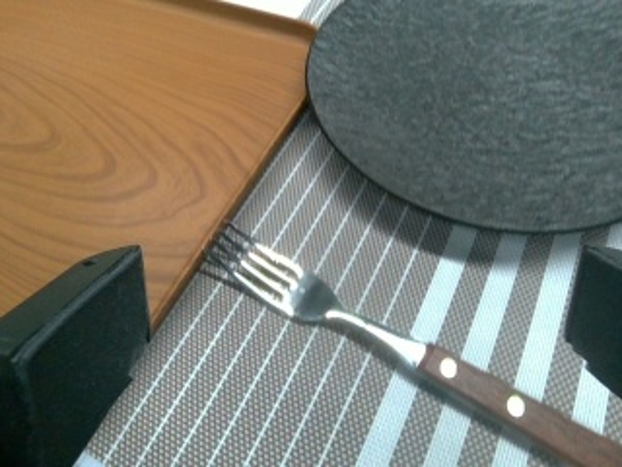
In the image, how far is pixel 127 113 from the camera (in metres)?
0.26

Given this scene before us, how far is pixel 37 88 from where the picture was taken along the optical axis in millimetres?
275

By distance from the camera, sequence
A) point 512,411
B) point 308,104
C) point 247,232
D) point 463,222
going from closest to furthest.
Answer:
point 512,411
point 463,222
point 247,232
point 308,104

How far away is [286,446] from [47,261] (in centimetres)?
14.7

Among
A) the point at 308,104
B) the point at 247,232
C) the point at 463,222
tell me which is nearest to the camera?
the point at 463,222

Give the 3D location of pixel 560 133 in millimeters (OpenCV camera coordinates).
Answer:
(131, -53, 218)

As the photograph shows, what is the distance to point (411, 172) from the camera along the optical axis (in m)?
0.20

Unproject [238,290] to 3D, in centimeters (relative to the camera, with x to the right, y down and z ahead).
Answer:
(-3.4, 2.7, 19.9)

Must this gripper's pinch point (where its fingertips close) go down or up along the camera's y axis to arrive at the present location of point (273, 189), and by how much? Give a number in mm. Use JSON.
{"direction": "up", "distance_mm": 30}

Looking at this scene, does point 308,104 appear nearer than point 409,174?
No

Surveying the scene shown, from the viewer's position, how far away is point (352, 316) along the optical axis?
18.7 centimetres

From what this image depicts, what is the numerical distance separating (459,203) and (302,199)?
0.257 feet

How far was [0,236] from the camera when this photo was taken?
0.721 feet

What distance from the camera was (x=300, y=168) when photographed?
23.2 centimetres

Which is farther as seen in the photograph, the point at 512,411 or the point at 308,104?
the point at 308,104

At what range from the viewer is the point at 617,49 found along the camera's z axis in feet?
0.78

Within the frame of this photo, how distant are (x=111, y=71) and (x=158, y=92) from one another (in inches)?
1.67

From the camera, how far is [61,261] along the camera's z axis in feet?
0.69

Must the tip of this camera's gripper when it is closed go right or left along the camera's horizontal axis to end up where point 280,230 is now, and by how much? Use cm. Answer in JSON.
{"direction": "left", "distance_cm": 2.5}

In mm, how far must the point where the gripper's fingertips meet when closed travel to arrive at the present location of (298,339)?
85

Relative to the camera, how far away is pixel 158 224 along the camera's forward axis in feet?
0.71

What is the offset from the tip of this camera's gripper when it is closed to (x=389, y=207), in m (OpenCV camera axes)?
(0.030, -0.020, 0.104)

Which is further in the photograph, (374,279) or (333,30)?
(333,30)

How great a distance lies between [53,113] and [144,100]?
0.06 metres

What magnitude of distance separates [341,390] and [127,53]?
10.12 inches

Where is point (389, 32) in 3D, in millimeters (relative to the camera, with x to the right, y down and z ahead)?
(49, -125, 260)

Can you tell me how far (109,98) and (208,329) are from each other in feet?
0.56
